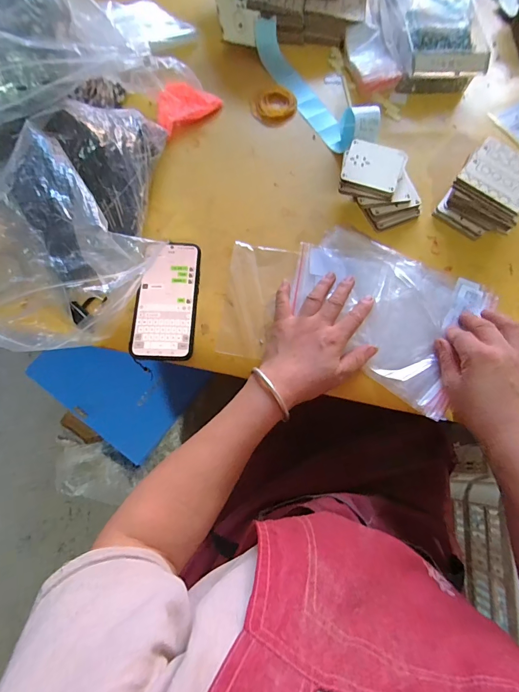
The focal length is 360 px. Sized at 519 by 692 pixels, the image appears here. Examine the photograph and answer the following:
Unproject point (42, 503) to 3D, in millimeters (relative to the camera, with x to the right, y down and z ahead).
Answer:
(-624, 451, 1027)

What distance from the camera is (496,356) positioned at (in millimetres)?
373

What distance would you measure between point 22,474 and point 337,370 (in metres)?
1.066

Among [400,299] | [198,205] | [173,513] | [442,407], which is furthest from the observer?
[198,205]

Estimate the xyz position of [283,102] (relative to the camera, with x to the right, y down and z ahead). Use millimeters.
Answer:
(39, -388, 570)

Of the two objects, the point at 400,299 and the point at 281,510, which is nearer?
the point at 281,510

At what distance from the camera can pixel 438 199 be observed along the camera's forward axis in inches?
20.68

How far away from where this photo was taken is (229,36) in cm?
59.5

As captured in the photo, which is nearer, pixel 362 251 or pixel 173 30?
pixel 362 251

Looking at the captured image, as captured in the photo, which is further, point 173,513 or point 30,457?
point 30,457

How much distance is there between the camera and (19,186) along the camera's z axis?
0.338 m

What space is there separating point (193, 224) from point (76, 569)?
1.373 ft

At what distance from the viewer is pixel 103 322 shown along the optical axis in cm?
43.3

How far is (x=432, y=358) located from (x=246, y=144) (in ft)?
1.367

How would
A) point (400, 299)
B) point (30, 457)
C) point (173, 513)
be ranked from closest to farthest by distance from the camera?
1. point (173, 513)
2. point (400, 299)
3. point (30, 457)

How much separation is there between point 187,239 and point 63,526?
96.0 cm

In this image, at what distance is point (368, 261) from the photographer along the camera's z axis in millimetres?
478

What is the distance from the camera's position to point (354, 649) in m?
0.220

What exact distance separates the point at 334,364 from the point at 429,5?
62.1 centimetres

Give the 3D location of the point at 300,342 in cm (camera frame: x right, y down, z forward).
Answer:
(4.7, -0.4, 41.1)

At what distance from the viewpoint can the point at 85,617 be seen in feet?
0.764

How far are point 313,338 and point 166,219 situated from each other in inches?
10.84

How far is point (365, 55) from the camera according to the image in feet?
1.938
